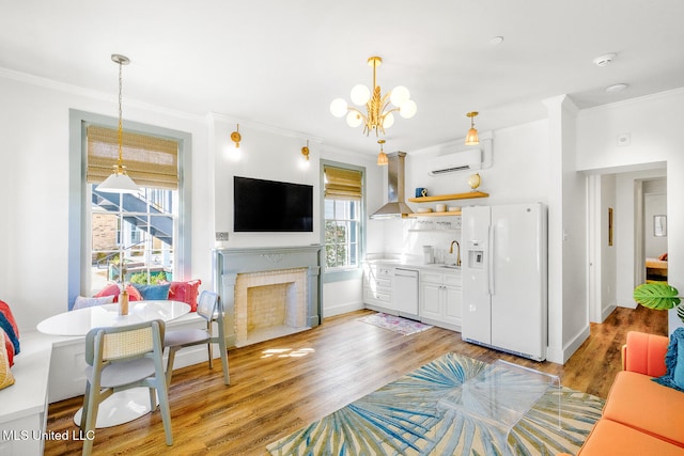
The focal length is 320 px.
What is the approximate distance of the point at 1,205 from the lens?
2834 millimetres

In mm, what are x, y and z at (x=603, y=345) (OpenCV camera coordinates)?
(3194, 1437, 3922)

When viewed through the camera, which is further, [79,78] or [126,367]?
[79,78]

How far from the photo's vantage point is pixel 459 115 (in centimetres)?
390

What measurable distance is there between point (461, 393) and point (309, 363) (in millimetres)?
1660

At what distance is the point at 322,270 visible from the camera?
4.98 metres

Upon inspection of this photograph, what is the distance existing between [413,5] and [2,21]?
8.95 ft

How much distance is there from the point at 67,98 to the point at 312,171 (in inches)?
112

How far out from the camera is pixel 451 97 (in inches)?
132

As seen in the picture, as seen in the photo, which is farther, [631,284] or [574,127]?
[631,284]

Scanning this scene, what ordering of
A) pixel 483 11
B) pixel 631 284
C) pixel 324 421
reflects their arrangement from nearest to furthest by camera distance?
pixel 483 11 < pixel 324 421 < pixel 631 284

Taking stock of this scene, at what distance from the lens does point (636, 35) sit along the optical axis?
228 centimetres

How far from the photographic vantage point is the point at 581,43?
238cm

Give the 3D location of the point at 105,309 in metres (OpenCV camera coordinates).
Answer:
(-2.02, 0.69, 2.74)

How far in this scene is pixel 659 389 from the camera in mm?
2020

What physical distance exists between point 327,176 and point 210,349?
3123 mm

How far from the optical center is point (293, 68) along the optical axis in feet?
9.14

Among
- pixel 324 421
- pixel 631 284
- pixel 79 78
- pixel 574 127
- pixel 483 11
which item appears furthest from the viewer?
pixel 631 284

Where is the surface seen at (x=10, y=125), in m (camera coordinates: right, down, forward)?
(-2.97, -0.92, 2.88)

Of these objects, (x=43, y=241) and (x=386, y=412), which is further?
(x=43, y=241)

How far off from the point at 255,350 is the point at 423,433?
2256 mm

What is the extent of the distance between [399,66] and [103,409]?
12.2 ft

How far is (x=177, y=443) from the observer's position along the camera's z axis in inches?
85.9
